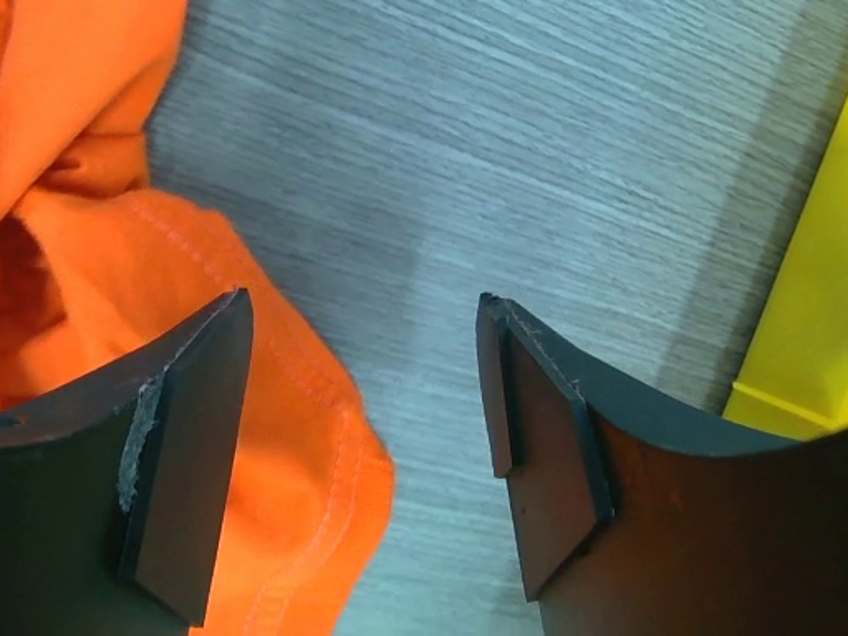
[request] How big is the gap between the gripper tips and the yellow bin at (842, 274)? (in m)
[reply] 0.153m
